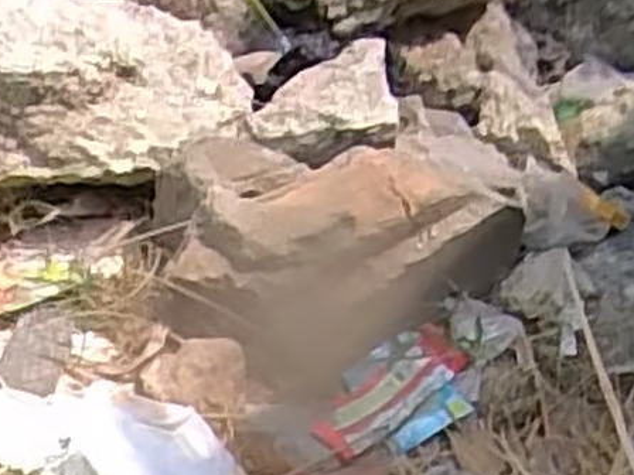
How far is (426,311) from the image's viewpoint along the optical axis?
1.06 metres

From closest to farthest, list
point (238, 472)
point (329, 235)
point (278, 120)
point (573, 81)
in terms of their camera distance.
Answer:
point (238, 472)
point (329, 235)
point (278, 120)
point (573, 81)

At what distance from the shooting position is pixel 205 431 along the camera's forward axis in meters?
0.93

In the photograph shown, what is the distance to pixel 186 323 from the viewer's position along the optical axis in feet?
3.34

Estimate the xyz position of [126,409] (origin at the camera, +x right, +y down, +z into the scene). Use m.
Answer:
(-0.161, 0.145, 0.913)

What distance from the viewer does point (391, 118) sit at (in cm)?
116.6

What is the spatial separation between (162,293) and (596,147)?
0.61 meters

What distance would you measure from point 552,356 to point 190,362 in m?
0.35

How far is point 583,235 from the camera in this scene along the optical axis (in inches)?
46.94

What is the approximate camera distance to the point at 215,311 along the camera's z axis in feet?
3.31

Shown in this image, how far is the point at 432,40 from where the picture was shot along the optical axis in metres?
1.43

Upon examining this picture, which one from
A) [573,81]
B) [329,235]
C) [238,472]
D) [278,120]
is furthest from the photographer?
[573,81]

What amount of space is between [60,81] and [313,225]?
11.59 inches

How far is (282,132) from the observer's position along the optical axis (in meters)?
1.18

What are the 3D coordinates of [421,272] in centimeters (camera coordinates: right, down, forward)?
(9.9, 3.3, 104.7)

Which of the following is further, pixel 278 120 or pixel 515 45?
pixel 515 45

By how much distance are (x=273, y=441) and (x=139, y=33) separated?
20.18 inches

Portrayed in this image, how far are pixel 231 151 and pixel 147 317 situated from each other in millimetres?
196

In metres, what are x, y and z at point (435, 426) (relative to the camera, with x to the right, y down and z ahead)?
(0.109, 0.174, 1.007)

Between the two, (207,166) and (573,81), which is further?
(573,81)

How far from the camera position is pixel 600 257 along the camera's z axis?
1197 mm

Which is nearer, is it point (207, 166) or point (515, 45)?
point (207, 166)

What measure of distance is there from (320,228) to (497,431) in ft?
0.81
